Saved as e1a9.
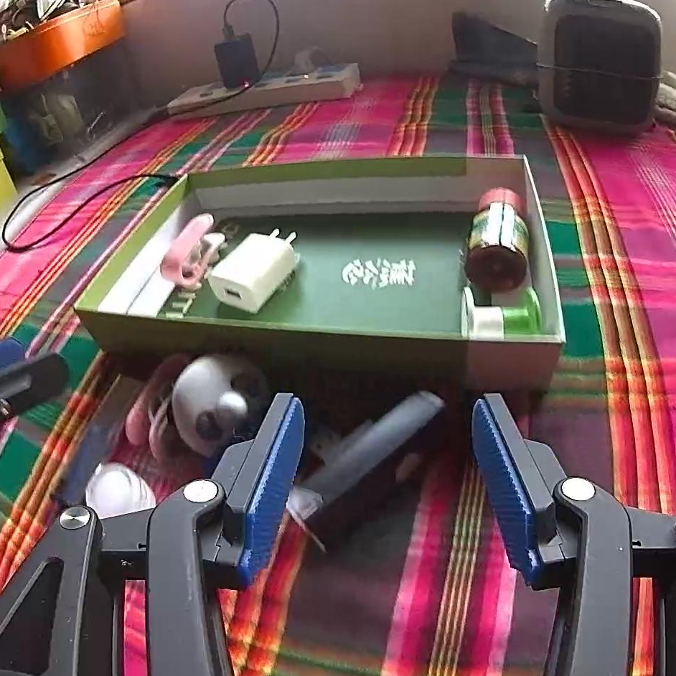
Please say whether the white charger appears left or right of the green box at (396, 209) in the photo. left
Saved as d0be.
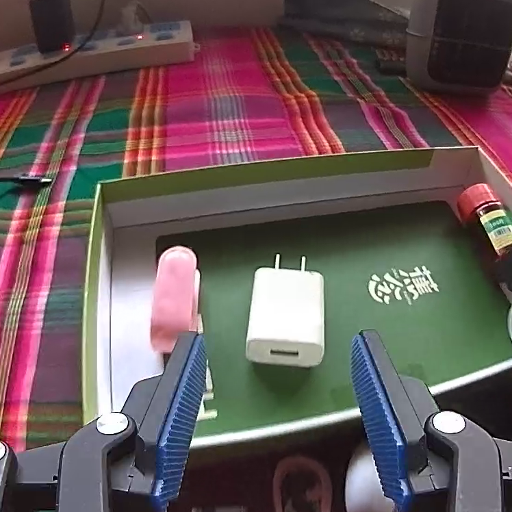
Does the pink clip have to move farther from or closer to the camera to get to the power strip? farther
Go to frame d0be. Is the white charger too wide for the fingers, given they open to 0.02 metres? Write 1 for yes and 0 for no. 1
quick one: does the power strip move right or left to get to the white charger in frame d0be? right
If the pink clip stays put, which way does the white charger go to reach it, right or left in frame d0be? left
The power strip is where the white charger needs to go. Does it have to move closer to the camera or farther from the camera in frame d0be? farther
